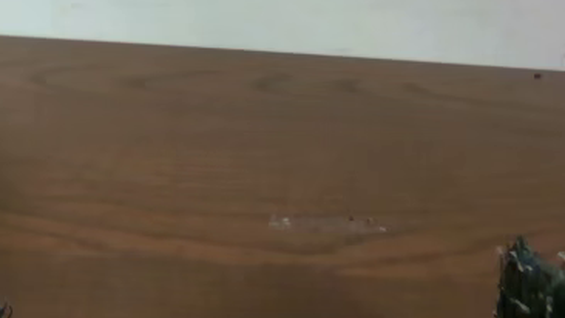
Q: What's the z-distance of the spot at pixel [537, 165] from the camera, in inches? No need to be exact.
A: The camera is 18 inches from the spot at pixel [537, 165].
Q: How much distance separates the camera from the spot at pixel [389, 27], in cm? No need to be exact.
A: That's 60 centimeters.
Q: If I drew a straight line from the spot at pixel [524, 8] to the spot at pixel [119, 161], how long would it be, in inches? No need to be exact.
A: Looks like 19 inches.
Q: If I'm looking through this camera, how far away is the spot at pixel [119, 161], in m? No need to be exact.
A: The camera is 0.40 meters from the spot at pixel [119, 161].
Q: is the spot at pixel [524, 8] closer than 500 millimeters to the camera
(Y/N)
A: N
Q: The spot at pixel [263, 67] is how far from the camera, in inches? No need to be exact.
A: Somewhere near 23 inches.
